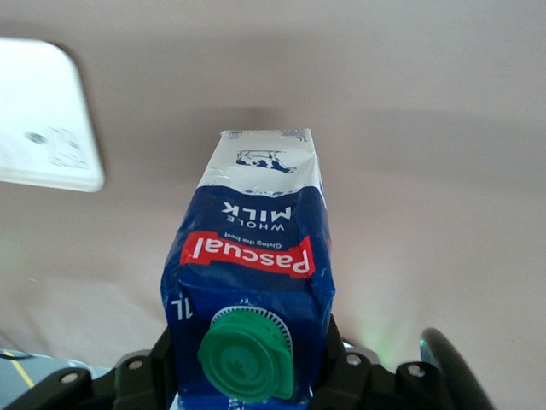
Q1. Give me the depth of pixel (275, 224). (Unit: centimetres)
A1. 13.7 cm

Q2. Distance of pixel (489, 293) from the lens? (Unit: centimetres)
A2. 53.1 cm

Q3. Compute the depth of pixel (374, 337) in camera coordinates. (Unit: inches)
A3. 24.9 in

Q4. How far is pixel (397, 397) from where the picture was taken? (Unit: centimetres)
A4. 10.0 cm

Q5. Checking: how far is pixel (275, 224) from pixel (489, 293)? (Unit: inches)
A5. 21.3 in

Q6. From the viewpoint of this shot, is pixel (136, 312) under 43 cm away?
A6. no

